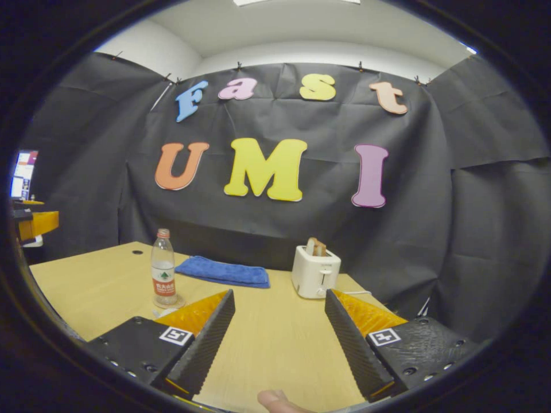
| the spot at pixel <381, 110> depth estimate | 27.0in |
| Euclidean the spot at pixel <122, 231>–the spot at pixel <244, 125> | 38.3in |
| Distance (the spot at pixel <389, 265>, the spot at pixel <334, 257>) | 11.6in |
| camera depth of the spot at pixel <306, 299> | 21.2in |
| deeper of the spot at pixel <244, 125> and the spot at pixel <389, 265> | The spot at pixel <244, 125> |
